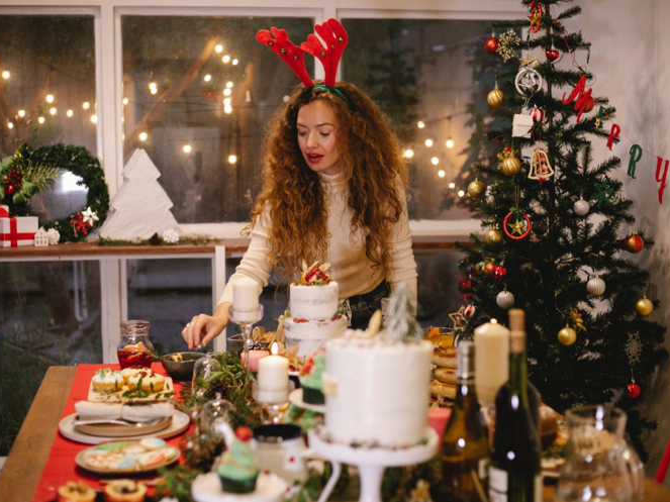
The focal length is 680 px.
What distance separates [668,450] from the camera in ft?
5.41

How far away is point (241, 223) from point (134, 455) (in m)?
2.59

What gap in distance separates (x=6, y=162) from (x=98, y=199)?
466 millimetres

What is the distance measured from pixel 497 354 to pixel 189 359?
1.03 meters

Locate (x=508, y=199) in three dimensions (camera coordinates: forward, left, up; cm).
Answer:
(271, -69, 20)

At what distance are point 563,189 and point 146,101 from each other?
2251 millimetres

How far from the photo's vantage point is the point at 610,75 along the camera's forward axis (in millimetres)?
3168

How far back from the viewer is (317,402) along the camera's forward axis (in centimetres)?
120

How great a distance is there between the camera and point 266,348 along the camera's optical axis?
6.56 feet

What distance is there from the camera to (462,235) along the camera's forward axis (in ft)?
12.2

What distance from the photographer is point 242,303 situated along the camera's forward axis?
159 cm

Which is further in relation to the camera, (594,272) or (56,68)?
(56,68)

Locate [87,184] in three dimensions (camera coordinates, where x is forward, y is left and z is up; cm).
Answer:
(353, 127, 34)

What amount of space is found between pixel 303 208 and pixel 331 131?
0.28 m

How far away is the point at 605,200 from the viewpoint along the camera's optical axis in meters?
2.60

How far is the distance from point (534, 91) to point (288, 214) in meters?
1.06

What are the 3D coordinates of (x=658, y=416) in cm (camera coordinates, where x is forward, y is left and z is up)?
(291, -138, -71)

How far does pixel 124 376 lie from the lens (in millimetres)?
1650

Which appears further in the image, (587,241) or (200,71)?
(200,71)

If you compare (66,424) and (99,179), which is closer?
(66,424)

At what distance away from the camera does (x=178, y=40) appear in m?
3.72

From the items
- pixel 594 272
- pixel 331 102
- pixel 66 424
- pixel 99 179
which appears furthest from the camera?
pixel 99 179

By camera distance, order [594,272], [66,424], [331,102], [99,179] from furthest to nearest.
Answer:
[99,179] > [594,272] > [331,102] > [66,424]
